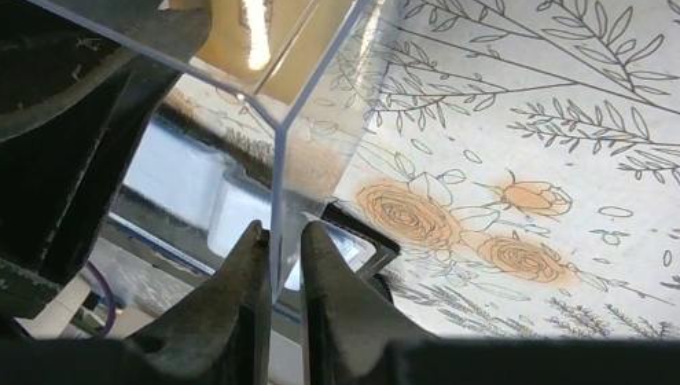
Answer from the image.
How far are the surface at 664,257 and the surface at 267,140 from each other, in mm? 133
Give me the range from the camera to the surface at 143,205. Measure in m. 0.35
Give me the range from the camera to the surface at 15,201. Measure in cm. 12
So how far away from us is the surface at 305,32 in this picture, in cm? 15
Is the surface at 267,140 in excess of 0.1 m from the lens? yes
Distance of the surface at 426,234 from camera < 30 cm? yes
